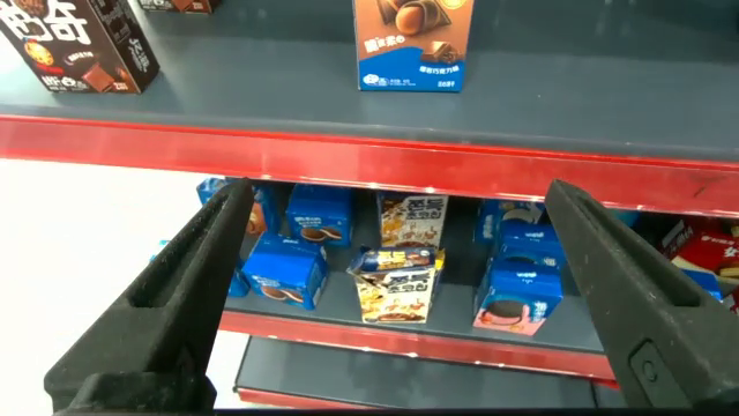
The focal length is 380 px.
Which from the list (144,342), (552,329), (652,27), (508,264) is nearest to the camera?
(144,342)

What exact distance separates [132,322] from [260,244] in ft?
1.889

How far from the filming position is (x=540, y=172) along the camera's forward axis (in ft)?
0.938

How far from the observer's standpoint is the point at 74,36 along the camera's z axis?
0.975 feet

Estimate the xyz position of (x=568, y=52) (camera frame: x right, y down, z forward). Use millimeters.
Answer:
(188, -155, 358)

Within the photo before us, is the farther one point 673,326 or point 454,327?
point 454,327

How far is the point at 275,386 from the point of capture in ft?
3.098

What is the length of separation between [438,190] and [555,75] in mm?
156

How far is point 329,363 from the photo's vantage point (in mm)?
969

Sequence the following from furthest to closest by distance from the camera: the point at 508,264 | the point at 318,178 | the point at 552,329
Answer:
1. the point at 552,329
2. the point at 508,264
3. the point at 318,178

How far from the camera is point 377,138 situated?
0.293m

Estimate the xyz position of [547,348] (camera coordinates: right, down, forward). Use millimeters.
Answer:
(281, 212, 600)

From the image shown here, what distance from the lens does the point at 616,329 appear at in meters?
0.094

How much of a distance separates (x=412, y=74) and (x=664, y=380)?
0.275 meters

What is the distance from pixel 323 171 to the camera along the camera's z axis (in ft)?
1.012

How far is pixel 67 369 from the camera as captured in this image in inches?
2.64

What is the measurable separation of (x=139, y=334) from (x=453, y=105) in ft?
0.931

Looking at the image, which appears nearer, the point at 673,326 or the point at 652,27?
the point at 673,326

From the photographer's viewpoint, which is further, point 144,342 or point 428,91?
point 428,91

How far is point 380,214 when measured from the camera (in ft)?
2.065

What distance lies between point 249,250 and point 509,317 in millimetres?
459

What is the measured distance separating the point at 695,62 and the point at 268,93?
0.385 m

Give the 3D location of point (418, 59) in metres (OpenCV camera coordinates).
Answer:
(0.037, -0.122, 0.297)
